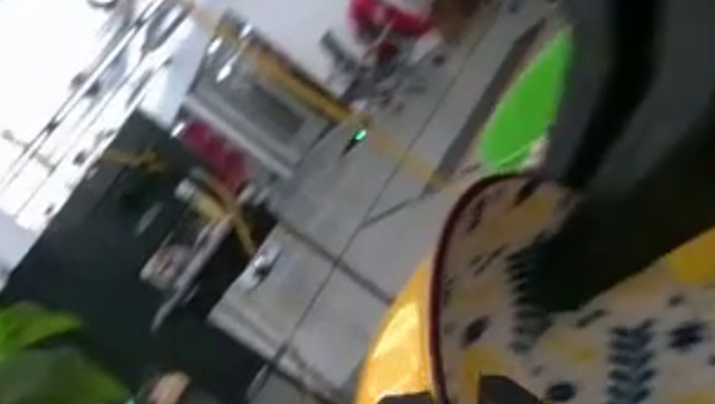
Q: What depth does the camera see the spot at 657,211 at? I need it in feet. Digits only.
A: 0.5
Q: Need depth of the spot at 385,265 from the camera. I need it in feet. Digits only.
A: 13.3
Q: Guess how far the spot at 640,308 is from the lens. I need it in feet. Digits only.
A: 0.6
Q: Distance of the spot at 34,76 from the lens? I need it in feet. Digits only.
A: 13.4
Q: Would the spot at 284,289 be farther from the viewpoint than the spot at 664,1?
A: Yes.
